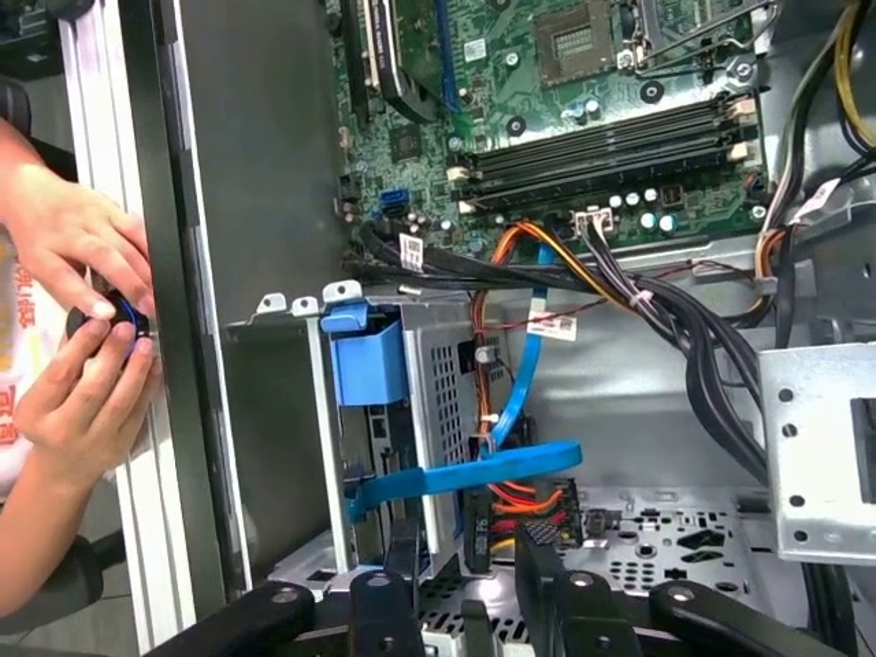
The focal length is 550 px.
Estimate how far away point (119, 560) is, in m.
0.674
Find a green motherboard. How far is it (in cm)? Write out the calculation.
Location: (527, 75)
Edge pixels: (340, 128), (758, 128)
Apparent size = 758 - 340 = 418 px
True size: about 24.3 cm
Depth = focal length * true size / apparent size = 550 * 24.3 / 418 = 32.0 cm
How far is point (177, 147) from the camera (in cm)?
22.1
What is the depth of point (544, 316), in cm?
27.3
